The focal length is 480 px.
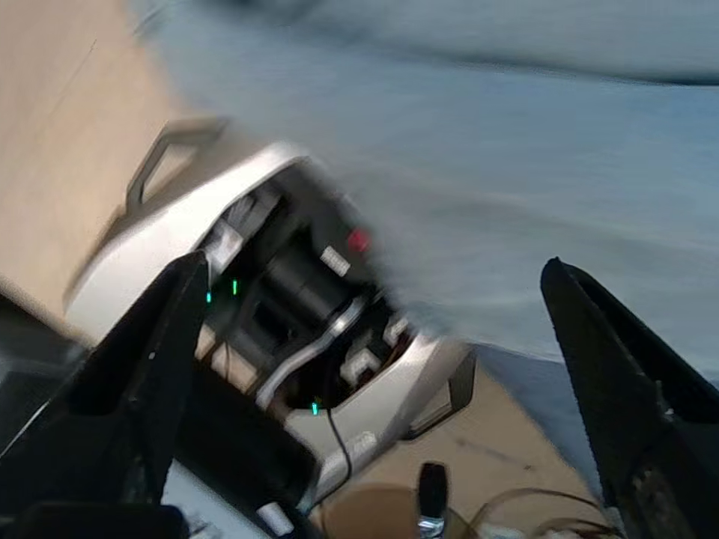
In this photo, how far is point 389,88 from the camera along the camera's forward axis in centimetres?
22.4

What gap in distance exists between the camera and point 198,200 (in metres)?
0.706

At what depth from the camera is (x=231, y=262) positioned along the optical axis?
0.771 metres

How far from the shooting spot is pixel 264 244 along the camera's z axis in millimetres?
752

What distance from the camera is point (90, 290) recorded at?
31.84 inches

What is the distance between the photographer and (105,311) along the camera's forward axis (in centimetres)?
81.5

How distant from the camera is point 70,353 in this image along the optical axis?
29.9 cm

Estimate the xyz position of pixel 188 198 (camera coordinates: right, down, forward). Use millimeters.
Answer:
(-257, -106, 710)

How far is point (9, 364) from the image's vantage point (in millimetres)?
255

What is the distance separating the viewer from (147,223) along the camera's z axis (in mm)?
741
